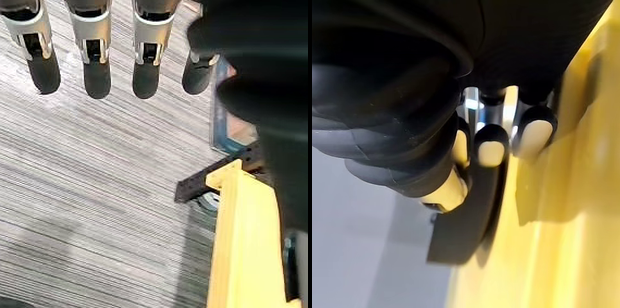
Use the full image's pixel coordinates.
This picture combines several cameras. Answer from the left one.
How far back from the lens is the spot at pixel <244, 305> (cm)? Answer in JSON.
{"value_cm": 49.3}
Range to the spot at pixel <286, 211> (cm)? Answer in JSON.
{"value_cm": 6.6}
Quick sanity check: the spot at pixel <84, 216> more than 30 cm out from the camera? Answer in JSON.
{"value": true}
